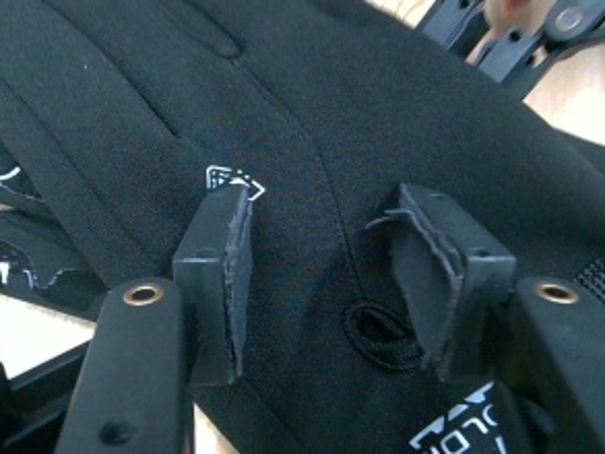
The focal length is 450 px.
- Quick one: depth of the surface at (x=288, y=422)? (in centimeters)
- 9.6 centimeters
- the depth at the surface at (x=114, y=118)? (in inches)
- 4.2 inches
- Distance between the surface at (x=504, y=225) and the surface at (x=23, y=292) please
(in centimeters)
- 11.3 centimeters
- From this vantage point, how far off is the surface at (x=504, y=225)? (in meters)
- 0.104 meters
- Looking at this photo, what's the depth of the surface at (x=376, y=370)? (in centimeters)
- 9.7 centimeters
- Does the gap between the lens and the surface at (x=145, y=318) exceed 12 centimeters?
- nope
